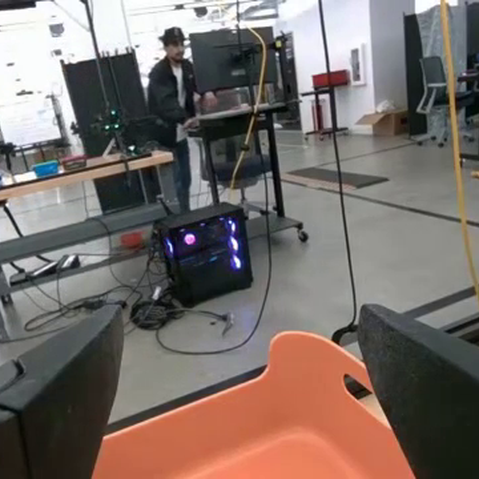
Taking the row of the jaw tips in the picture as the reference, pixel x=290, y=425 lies below it.
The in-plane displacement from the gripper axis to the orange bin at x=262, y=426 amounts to 3.7cm to the right and 18.2cm down.
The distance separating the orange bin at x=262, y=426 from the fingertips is 24.4cm.
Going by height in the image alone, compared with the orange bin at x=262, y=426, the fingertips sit higher.
